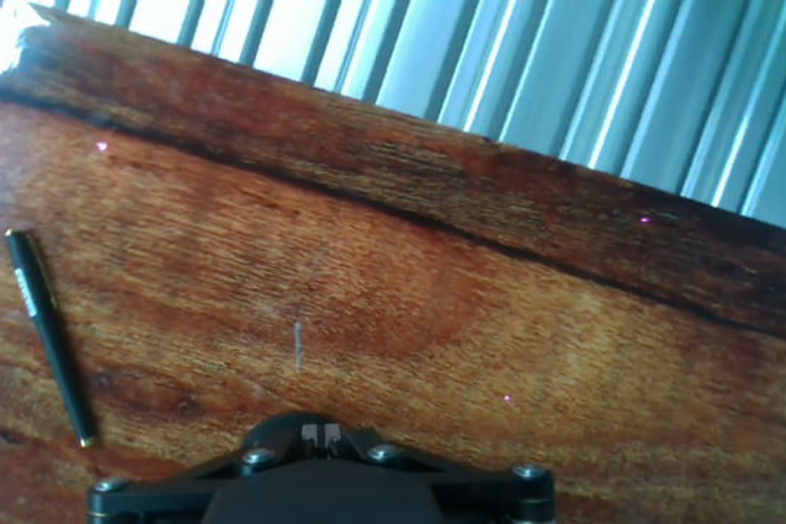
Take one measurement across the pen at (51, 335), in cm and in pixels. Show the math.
Real span ≈ 13.9 cm
Edges: (16, 231), (88, 445)
Span in the image = √((88 - 16)² + (445 - 231)²) = 226 px
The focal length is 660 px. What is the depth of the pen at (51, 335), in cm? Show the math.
Depth = focal length · real span / span in the image = 660 · 13.9 / 226 = 40.6 cm
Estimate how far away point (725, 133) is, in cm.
40.3
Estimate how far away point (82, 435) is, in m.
0.41
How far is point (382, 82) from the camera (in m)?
0.41
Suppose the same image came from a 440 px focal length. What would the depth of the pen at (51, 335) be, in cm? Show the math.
Depth = focal length · real span / span in the image = 440 · 13.9 / 226 = 27.1 cm
